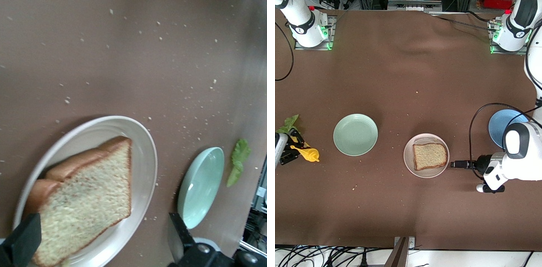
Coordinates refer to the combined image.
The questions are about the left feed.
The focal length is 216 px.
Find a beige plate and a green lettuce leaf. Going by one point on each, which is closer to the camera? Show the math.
Beige plate: at (147, 161), depth ≈ 30.9 cm
Green lettuce leaf: at (239, 161), depth ≈ 72.5 cm
Depths: 30.9 < 72.5
Closer to the camera: beige plate
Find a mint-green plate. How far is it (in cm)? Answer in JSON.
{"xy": [201, 186], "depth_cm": 53.3}
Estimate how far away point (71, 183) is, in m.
0.211
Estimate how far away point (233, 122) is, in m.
0.611
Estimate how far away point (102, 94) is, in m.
0.238
